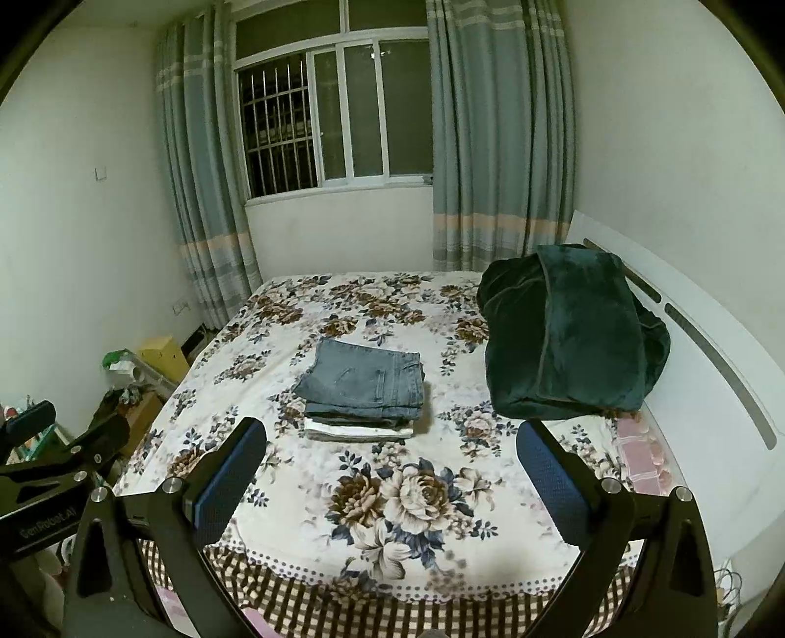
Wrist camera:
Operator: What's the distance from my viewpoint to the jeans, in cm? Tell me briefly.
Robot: Close to 79.5 centimeters.
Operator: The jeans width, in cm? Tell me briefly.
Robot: Approximately 31.6 centimeters.
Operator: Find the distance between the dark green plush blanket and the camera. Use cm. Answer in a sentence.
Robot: I'd estimate 81.2 centimeters.
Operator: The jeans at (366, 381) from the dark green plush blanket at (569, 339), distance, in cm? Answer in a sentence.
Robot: The distance is about 62.4 centimeters.
